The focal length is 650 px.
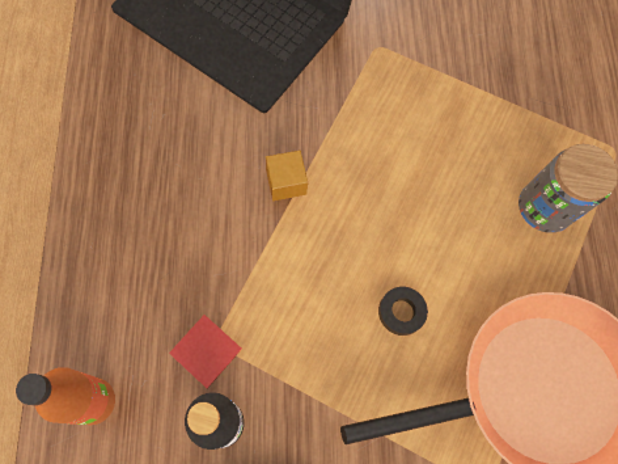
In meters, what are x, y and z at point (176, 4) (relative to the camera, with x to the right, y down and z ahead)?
(-0.216, -0.369, 1.029)

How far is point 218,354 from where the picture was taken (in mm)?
872

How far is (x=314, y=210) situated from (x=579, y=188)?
0.349 meters

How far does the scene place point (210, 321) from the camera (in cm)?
88.4

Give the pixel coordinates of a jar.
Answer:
(568, 188)

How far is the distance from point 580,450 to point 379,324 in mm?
295

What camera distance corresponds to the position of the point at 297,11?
40.72 inches

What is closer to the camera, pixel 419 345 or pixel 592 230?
pixel 419 345

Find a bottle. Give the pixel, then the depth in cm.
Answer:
(210, 421), 63.3 cm

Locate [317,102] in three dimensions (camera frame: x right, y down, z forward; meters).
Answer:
(0.013, -0.200, 1.001)

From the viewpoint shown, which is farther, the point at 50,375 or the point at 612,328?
the point at 612,328

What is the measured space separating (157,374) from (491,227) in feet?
1.683

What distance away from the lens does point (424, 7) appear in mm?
1062

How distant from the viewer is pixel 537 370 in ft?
2.926

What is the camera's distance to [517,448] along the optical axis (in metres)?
0.861

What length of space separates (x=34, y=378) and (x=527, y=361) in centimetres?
62.0

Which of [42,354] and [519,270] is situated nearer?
[42,354]

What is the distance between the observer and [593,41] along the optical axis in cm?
105.7

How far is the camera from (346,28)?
1044mm
